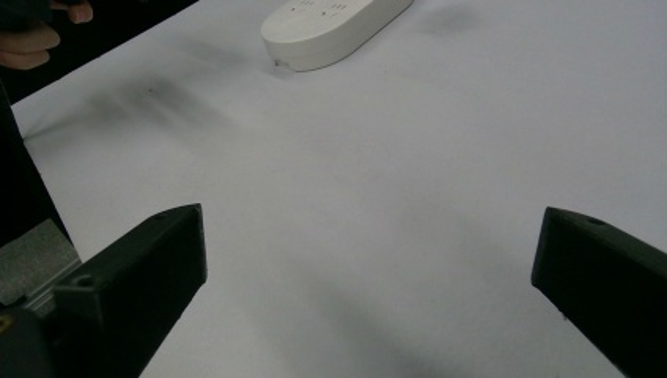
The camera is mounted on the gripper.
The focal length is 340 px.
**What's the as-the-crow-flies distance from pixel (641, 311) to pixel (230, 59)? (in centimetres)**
39.0

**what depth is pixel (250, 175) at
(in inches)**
9.6

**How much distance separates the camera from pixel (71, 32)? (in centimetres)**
54.1

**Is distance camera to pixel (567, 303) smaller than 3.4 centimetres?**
no

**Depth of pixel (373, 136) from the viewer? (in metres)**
0.234

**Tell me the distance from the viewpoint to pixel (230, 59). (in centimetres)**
37.4

